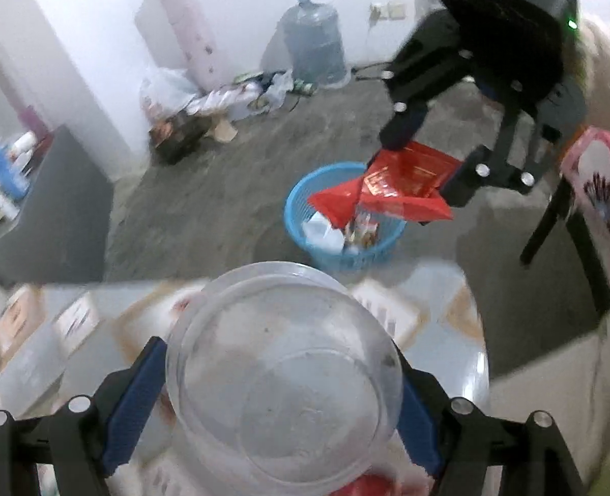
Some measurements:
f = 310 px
**Question:** Estimate the real-world distance between the surface at [254, 114] and the surface at [60, 311]. A rough figure will do.
**Answer:** about 117 cm

**Question:** how far between the surface at [169, 469] and the surface at [224, 298]
A rough figure will do.
**Answer:** about 20 cm

**Question:** Estimate the camera's range to the blue basket. A rough figure will do. If something is missing from the image, reply 'none'.
**Answer:** about 68 cm

**Question:** If I drew a straight line from the patterned table located at [465, 328] to the surface at [137, 141], how long would it be? A rough figure will do. If something is missing from the image, reply 'none'.
**Answer:** about 139 cm

